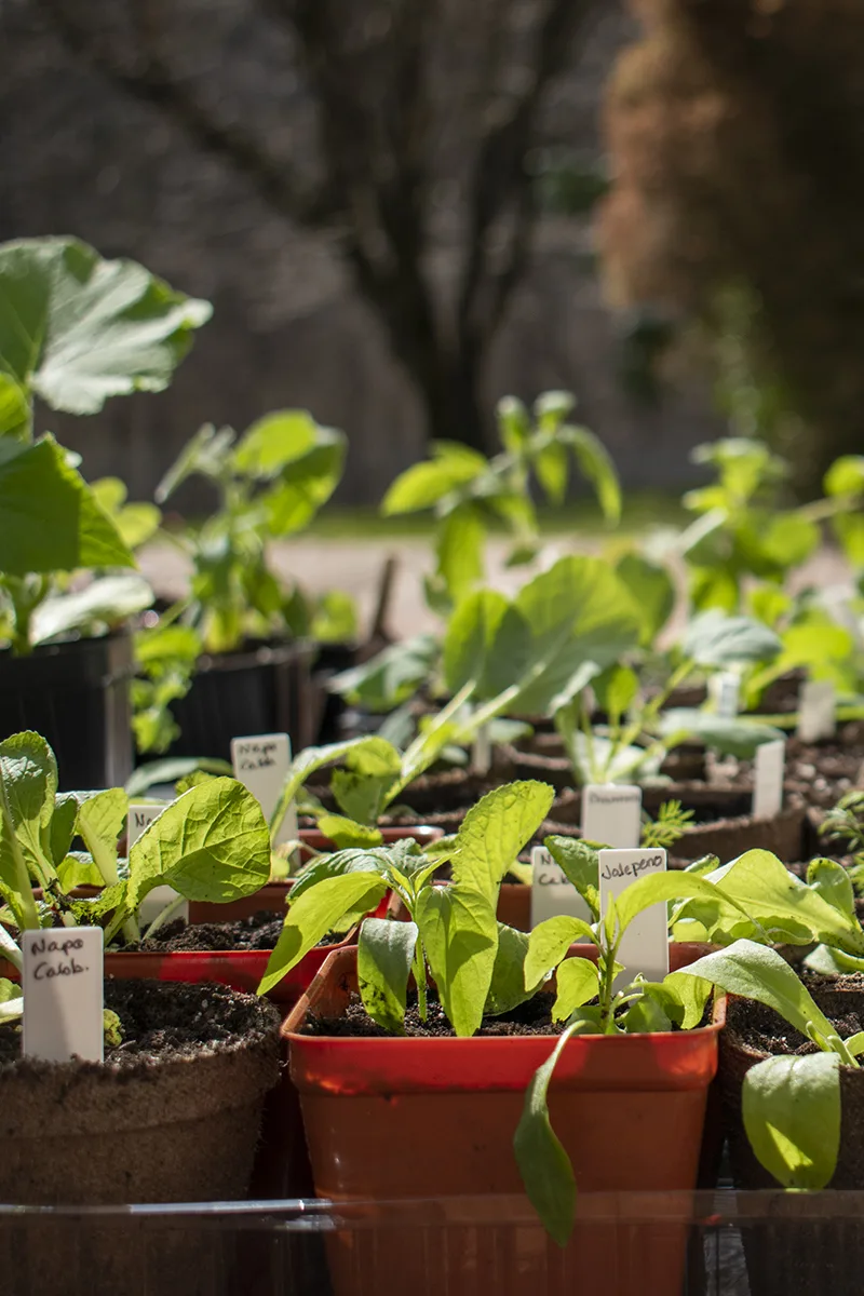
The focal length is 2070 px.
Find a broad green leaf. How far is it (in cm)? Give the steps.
Position in the image: (547, 1152)
Endpoints: (559, 1245), (563, 1033)
Span in the image = sqrt((563 - 559)^2 + (1245 - 1033)^2) = 212 px
True span: about 4.3 cm
Depth = focal length * true span / span in the image = 2070 * 4.3 / 212 = 42.0 cm
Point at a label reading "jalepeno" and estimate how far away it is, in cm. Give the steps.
Position in the image: (647, 922)
Endpoints: (625, 850), (649, 980)
Span in the image = sqrt((649 - 625)^2 + (980 - 850)^2) = 132 px
True span: about 3.1 cm
Depth = focal length * true span / span in the image = 2070 * 3.1 / 132 = 48.6 cm
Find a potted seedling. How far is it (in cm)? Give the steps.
Position in the image: (244, 583)
Endpoints: (218, 754), (274, 413)
Span in the image = sqrt((274 - 218)^2 + (754 - 413)^2) = 346 px
True span: about 14.5 cm
Depth = focal length * true span / span in the image = 2070 * 14.5 / 346 = 86.7 cm
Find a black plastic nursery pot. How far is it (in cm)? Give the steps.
Position in the image: (247, 699)
Endpoints: (171, 744), (310, 674)
Span in the image = sqrt((310 - 171)^2 + (744 - 674)^2) = 156 px
True span: about 6.5 cm
Depth = focal length * true span / span in the image = 2070 * 6.5 / 156 = 86.2 cm
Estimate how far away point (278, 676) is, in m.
0.866
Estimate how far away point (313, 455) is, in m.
0.840
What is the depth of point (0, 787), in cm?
46.9
